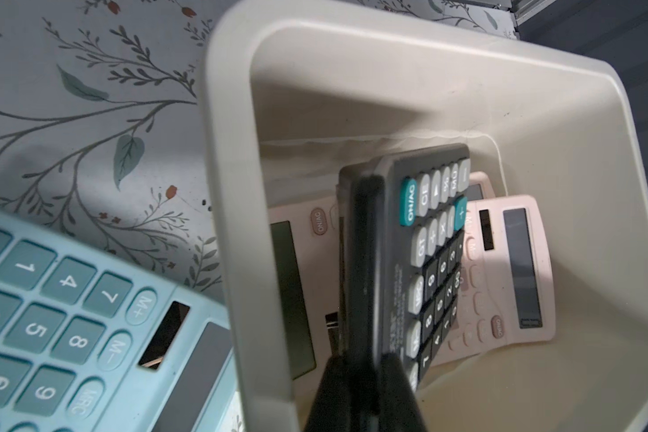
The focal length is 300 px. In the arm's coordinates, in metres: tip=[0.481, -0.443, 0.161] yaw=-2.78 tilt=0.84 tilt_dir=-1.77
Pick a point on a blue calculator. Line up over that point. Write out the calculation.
Blue calculator: pixel (85, 371)
Going straight down, the gripper lands at: (260, 314)
Error right in the image ≈ -0.087 m
Error up in the image ≈ -0.015 m
Image right, in the arm's axes = (cos(yaw), sin(yaw)) = (cos(-2.78), sin(-2.78)) = (-0.935, -0.354)
Image up, in the arm's axes = (-sin(yaw), cos(yaw)) = (0.354, -0.935)
Move = error right · image right + error up · image up = -0.087 · (-0.935, -0.354) + (-0.015) · (0.354, -0.935) = (0.076, 0.045) m
Goal = tip + move = (0.481, -0.443) + (0.076, 0.045) = (0.557, -0.398) m
Length of the move = √(0.076² + 0.045²) = 0.088 m
Already lined up (within 0.02 m)? 0.088 ≥ 0.02, so no
